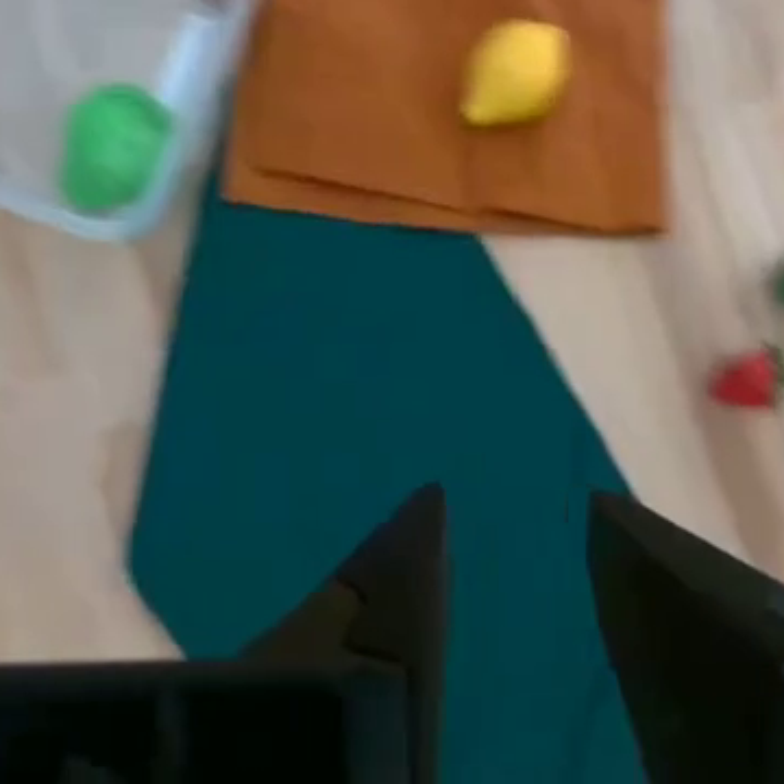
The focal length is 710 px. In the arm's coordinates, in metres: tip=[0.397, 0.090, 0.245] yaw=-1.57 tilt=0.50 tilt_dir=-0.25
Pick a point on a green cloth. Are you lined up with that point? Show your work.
Green cloth: at (366, 384)
Spot straight below the gripper: (396, 493)
Error right in the picture ≈ -0.015 m
Error up in the picture ≈ 0.053 m
Picture right, in the arm's axes = (cos(yaw), sin(yaw)) = (cos(-1.57), sin(-1.57)) = (0.001, -1.000)
Picture up, in the arm's axes = (-sin(yaw), cos(yaw)) = (1.000, 0.001)
Move = error right × picture right + error up × picture up = -0.015 × (0.001, -1.000) + 0.053 × (1.000, 0.001) = (0.053, 0.015) m
Goal = tip + move = (0.397, 0.090) + (0.053, 0.015) = (0.450, 0.105) m
Length of the move = √(0.053² + 0.015²) = 0.055 m
Lined up (within 0.02 m)? 0.055 ≥ 0.02, so no
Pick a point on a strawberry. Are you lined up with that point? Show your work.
Strawberry: at (754, 380)
Spot straight below the gripper: (396, 493)
Error right in the picture ≈ 0.184 m
Error up in the picture ≈ 0.058 m
Picture right, in the arm's axes = (cos(yaw), sin(yaw)) = (cos(-1.57), sin(-1.57)) = (0.001, -1.000)
Picture up, in the arm's axes = (-sin(yaw), cos(yaw)) = (1.000, 0.001)
Move = error right × picture right + error up × picture up = 0.184 × (0.001, -1.000) + 0.058 × (1.000, 0.001) = (0.058, -0.184) m
Goal = tip + move = (0.397, 0.090) + (0.058, -0.184) = (0.455, -0.094) m
Length of the move = √(0.058² + (-0.184)²) = 0.193 m
Lined up (within 0.02 m)? 0.193 ≥ 0.02, so no
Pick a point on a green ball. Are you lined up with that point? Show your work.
Green ball: at (120, 129)
Spot straight below the gripper: (396, 493)
Error right in the picture ≈ -0.120 m
Error up in the picture ≈ 0.151 m
Picture right, in the arm's axes = (cos(yaw), sin(yaw)) = (cos(-1.57), sin(-1.57)) = (0.001, -1.000)
Picture up, in the arm's axes = (-sin(yaw), cos(yaw)) = (1.000, 0.001)
Move = error right × picture right + error up × picture up = -0.120 × (0.001, -1.000) + 0.151 × (1.000, 0.001) = (0.151, 0.120) m
Goal = tip + move = (0.397, 0.090) + (0.151, 0.120) = (0.548, 0.210) m
Length of the move = √(0.151² + 0.120²) = 0.193 m
Lined up (within 0.02 m)? 0.193 ≥ 0.02, so no
